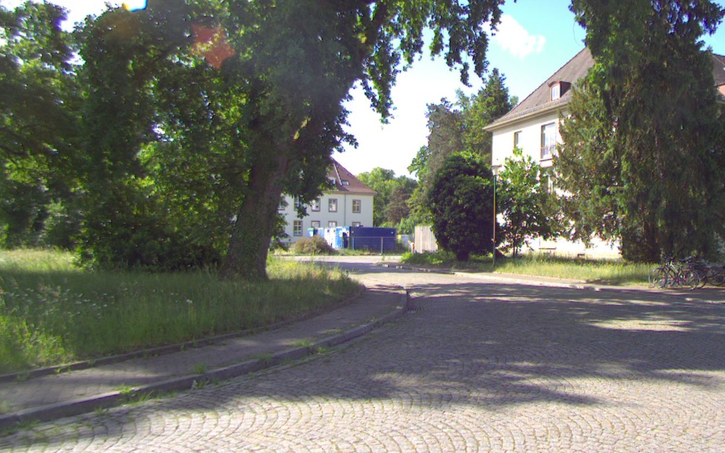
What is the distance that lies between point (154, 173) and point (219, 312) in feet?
29.9

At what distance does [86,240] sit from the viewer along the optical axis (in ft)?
77.5

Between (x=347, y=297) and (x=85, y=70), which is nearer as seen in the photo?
(x=85, y=70)

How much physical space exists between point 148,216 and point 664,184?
846 inches

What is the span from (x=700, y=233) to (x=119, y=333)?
25.1 m

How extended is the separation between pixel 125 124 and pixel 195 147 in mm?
1764

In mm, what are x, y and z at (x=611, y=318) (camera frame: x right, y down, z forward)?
(4824, 1703, 10808)

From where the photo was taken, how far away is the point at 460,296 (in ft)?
51.8

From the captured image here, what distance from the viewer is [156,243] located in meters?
22.1

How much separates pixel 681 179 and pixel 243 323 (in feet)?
85.7

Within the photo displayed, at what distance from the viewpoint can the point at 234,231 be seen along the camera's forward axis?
1727cm

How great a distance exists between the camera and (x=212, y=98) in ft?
64.3

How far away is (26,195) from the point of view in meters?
41.7

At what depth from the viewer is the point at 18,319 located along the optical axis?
767 cm

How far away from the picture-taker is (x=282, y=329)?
967 cm

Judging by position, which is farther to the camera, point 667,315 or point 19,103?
point 19,103

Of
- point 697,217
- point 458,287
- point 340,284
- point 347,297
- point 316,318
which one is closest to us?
point 316,318

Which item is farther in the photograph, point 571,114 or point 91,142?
point 571,114

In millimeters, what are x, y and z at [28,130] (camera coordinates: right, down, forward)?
(-12356, -3430, 23558)

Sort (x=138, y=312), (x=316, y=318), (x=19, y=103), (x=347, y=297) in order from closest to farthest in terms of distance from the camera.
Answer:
(x=138, y=312), (x=316, y=318), (x=347, y=297), (x=19, y=103)

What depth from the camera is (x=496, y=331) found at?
31.5 ft

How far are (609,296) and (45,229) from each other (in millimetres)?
37223

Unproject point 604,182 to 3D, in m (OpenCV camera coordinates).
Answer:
(11.65, -2.05, 27.02)
